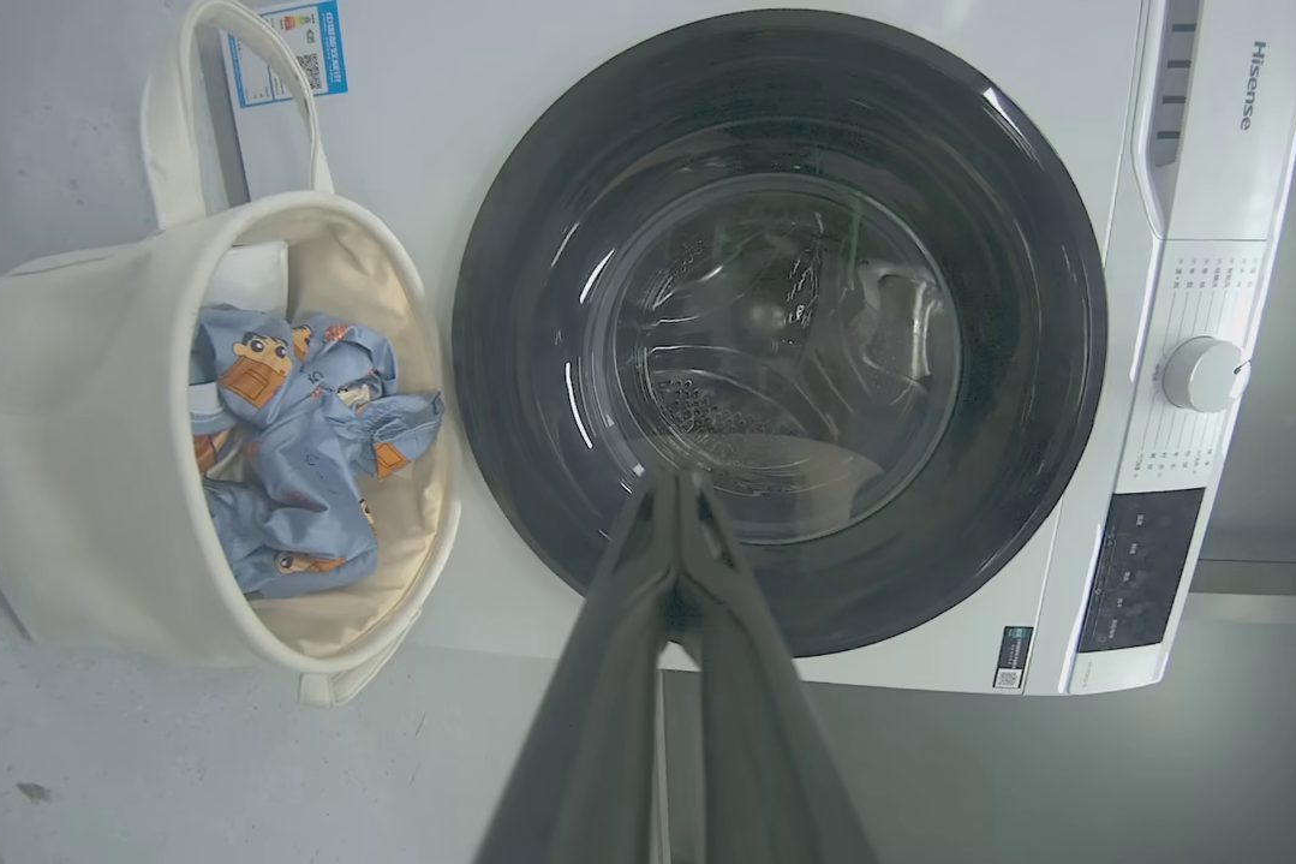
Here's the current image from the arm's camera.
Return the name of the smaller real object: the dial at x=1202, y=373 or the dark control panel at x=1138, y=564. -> The dial
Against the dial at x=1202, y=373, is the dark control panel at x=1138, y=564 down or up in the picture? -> Down
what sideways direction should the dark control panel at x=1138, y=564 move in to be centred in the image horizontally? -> Left
